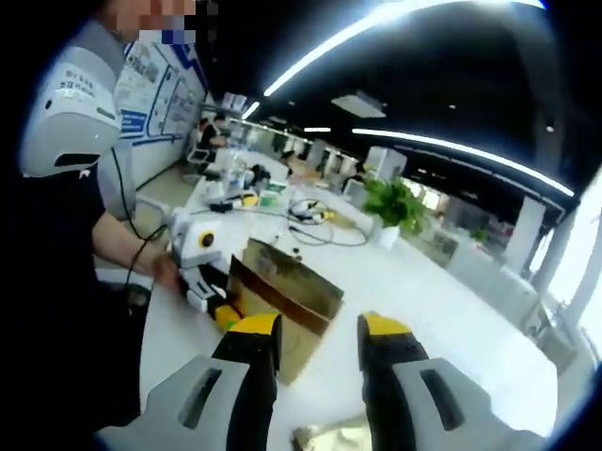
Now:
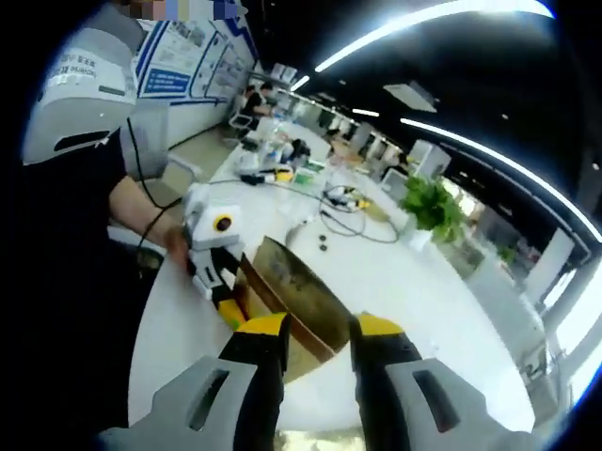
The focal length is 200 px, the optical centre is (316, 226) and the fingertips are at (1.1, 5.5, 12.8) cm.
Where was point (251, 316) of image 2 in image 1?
[246, 314]
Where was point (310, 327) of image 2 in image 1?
[304, 306]
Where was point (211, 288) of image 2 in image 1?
[205, 299]
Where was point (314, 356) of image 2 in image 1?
[313, 333]
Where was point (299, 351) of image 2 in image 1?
[297, 334]
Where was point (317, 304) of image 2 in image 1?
[304, 286]
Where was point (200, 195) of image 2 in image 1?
[184, 216]
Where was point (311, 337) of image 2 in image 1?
[309, 314]
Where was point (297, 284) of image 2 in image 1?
[283, 273]
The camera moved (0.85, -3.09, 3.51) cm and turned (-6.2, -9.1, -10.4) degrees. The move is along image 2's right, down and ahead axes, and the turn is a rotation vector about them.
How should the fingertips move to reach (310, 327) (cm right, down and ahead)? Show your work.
In image 1: (304, 306)
Lens distortion: too large to triangulate
Depth ≈ 15.3 cm
Right of the camera ≈ -0.5 cm
Down from the camera ≈ 8.6 cm
From the fingertips = (right, down, depth) - fingertips = (-0.5, 8.6, 15.3) - (1.1, 5.5, 12.8) = (-1.6, 3.1, 2.5) cm
Between the fingers? no
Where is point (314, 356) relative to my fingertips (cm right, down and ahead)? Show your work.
In image 1: (313, 333)
Lens distortion: too large to triangulate
Depth ≈ 14.2 cm
Right of the camera ≈ -0.2 cm
Down from the camera ≈ 11.0 cm
From the fingertips = (right, down, depth) - fingertips = (-0.2, 11.0, 14.2) - (1.1, 5.5, 12.8) = (-1.3, 5.5, 1.4) cm
Between the fingers? no
